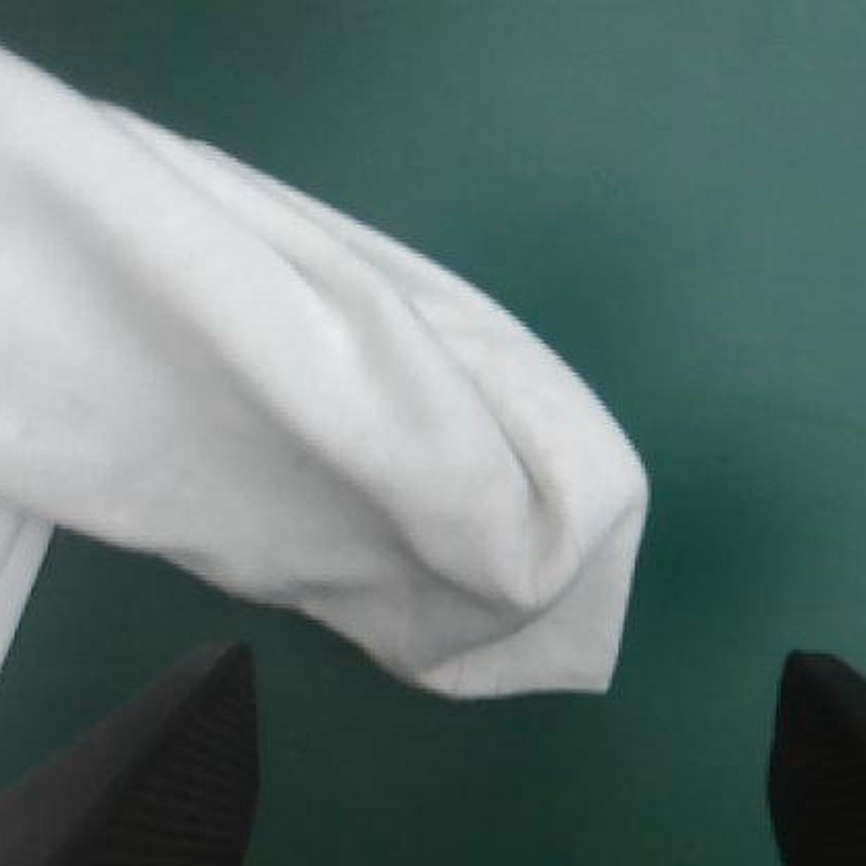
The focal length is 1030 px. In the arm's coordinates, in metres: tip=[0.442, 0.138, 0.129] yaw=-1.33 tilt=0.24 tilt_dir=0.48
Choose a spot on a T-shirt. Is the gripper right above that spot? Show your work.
T-shirt: pixel (467, 523)
Going straight down, the gripper lands at: (524, 633)
Offset right in the image ≈ -0.008 m
Offset up in the image ≈ 0.019 m
Image right, in the arm's axes = (cos(yaw), sin(yaw)) = (cos(-1.33), sin(-1.33)) = (0.238, -0.971)
Image up, in the arm's axes = (-sin(yaw), cos(yaw)) = (0.971, 0.238)
Move = offset right × image right + offset up × image up = -0.008 × (0.238, -0.971) + 0.019 × (0.971, 0.238) = (0.017, 0.012) m
Target = tip + move = (0.442, 0.138) + (0.017, 0.012) = (0.459, 0.150) m
Distance to move = √(0.017² + 0.012²) = 0.021 m
Lined up (within 0.02 m)? 0.021 ≥ 0.02, so no
